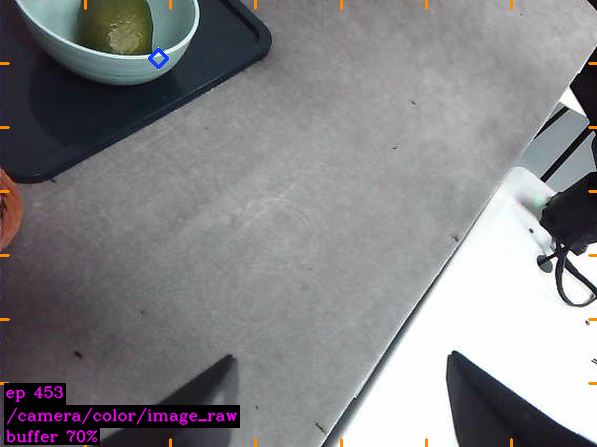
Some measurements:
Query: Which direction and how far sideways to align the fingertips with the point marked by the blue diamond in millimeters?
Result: 132 to the left
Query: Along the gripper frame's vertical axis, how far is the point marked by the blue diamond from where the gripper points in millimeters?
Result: 81 up
